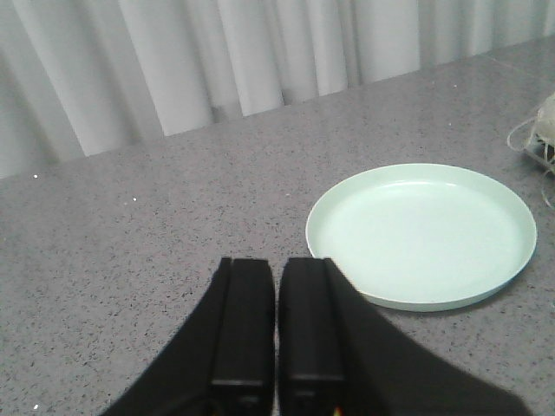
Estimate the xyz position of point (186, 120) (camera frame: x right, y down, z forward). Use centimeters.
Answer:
(-14.9, -11.1, 68.9)

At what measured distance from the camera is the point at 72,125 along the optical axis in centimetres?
65.8

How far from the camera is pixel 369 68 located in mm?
719

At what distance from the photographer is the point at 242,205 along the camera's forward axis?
0.47 metres

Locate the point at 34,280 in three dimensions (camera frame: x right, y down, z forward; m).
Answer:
(-0.248, 0.093, 0.437)

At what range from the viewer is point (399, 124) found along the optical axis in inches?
22.17

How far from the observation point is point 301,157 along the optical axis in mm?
542

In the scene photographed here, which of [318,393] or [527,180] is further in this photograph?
[527,180]

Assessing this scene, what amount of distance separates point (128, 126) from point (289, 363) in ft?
2.25

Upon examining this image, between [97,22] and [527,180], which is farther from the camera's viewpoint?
[97,22]

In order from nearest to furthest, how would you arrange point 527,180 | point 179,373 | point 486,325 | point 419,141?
point 179,373
point 486,325
point 527,180
point 419,141

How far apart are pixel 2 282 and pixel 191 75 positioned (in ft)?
1.25

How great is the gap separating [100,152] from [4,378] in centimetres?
41.3

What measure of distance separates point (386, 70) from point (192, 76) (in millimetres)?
316

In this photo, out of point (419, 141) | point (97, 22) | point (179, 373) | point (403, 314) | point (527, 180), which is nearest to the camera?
point (179, 373)

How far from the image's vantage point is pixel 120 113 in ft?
2.26

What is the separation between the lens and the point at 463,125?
0.53m

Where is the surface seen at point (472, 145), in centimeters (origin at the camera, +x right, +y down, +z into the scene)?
(22.0, -4.9, 48.5)

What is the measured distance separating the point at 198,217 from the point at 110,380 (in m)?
0.20

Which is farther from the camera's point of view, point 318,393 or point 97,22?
point 97,22

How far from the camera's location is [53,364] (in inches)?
13.33

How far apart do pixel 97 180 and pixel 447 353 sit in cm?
50.2

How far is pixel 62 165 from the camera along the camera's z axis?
674 mm
